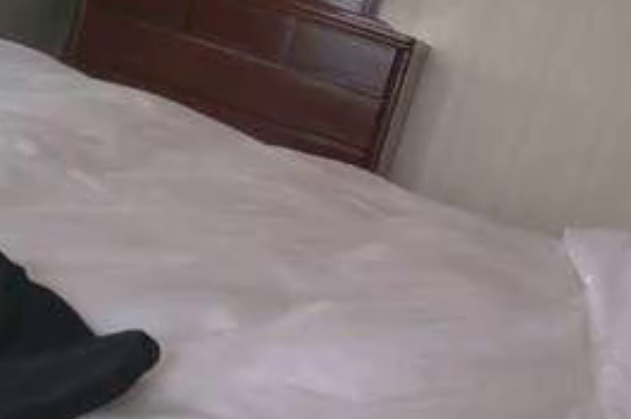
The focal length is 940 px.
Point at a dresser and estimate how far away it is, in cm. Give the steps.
Position in the image: (305, 74)
Edges: (85, 0), (406, 107)
Apparent size = √((406 − 85)² + (107 − 0)²) = 338 px
Actual size ≈ 115.9 cm
Distance from the camera = focal length × actual size ÷ apparent size = 940 × 115.9 ÷ 338 = 322.3 cm
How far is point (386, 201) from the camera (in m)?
1.40
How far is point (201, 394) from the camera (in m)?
0.58
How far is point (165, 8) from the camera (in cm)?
313.9
